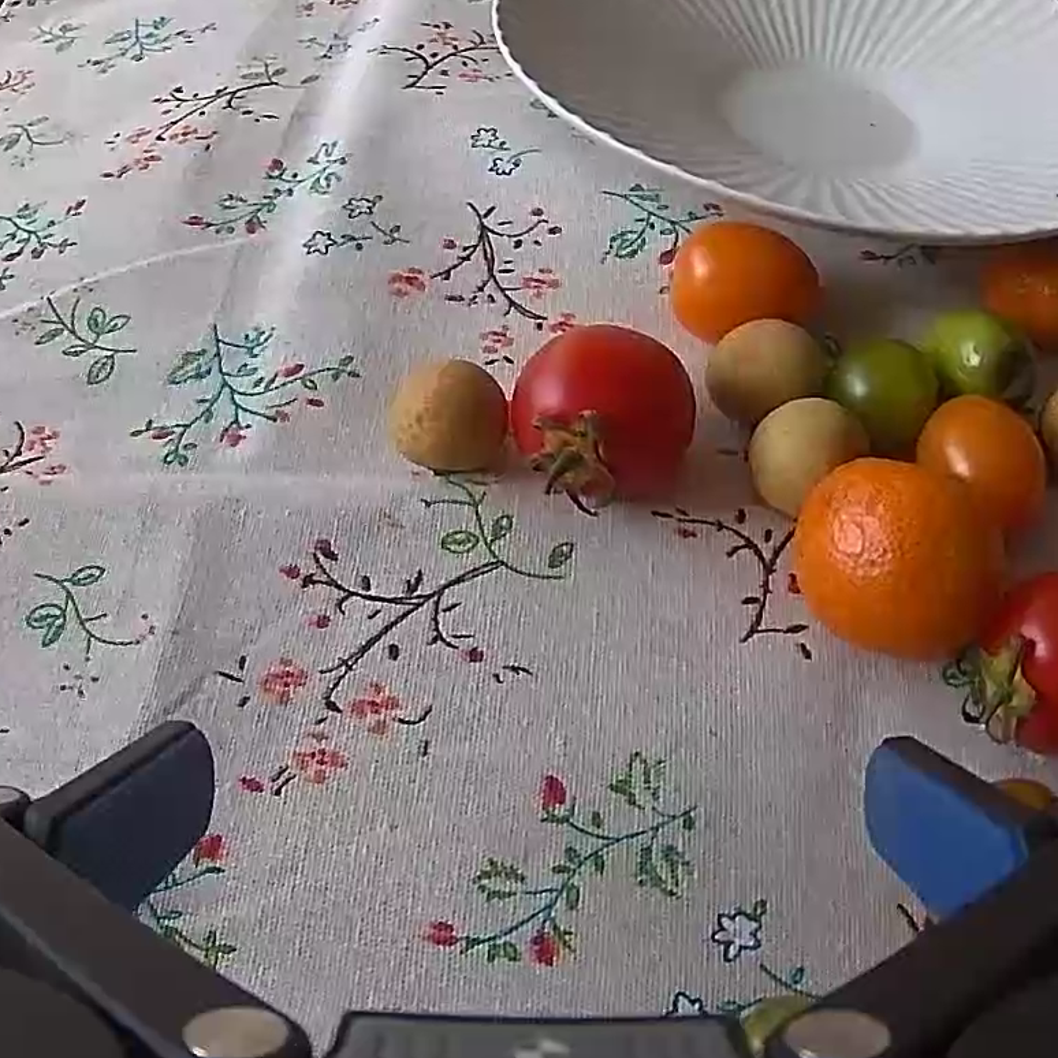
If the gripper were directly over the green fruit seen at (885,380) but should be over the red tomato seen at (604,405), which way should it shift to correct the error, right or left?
left
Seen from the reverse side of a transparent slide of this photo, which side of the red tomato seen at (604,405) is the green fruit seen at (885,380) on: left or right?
left
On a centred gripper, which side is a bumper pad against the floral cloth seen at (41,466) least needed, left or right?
right
